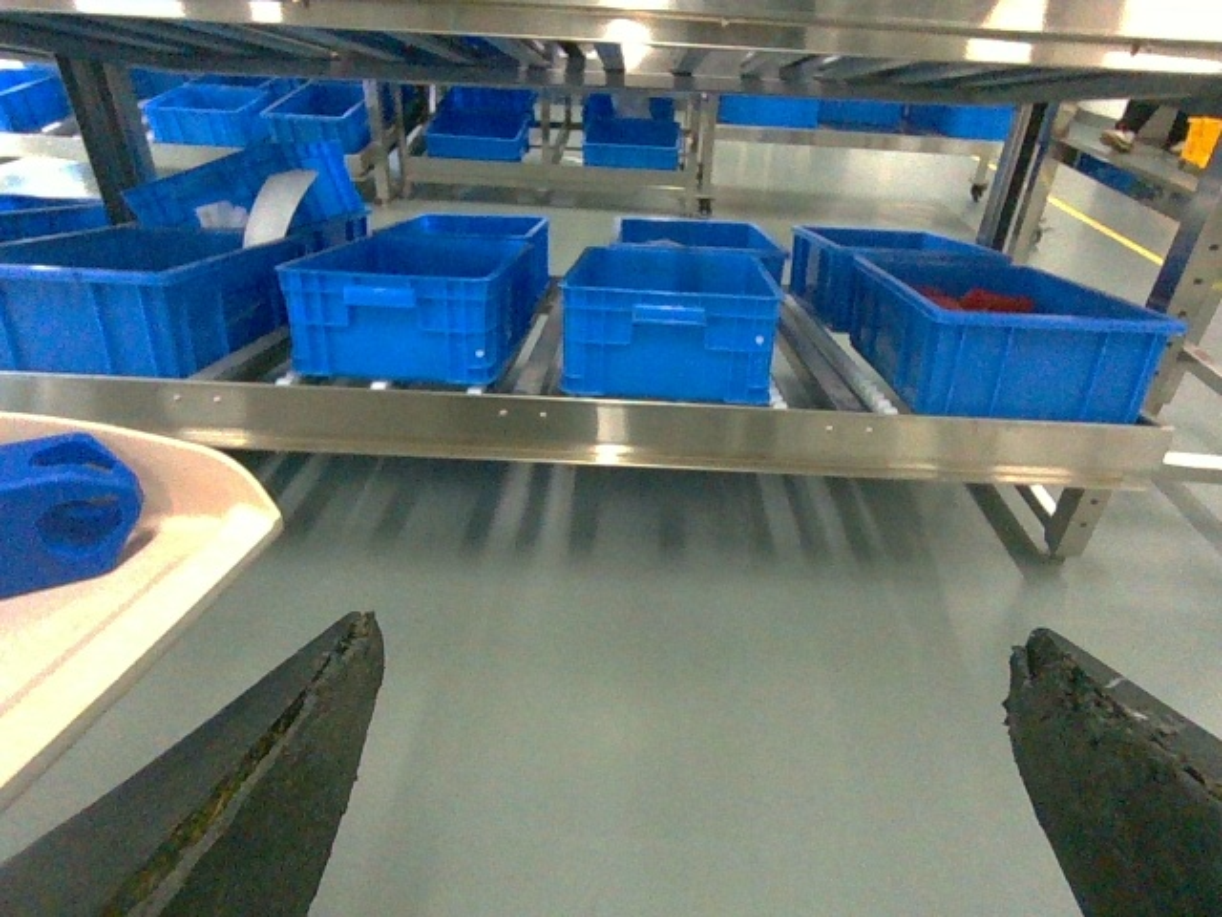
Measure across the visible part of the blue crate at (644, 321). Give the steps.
Real span ≈ 29.6 cm
Endpoints: (564, 317), (773, 329)
Span in pixels = √((773 - 564)² + (329 - 317)²) = 209 px
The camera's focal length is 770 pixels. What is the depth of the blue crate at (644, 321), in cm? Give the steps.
Depth = focal length × real span / span in pixels = 770 × 29.6 / 209 = 109.1 cm
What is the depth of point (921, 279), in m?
1.467
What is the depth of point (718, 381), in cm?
112.0
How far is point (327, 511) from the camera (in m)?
1.466
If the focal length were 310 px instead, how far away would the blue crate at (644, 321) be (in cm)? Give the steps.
Depth = focal length × real span / span in pixels = 310 × 29.6 / 209 = 43.9 cm
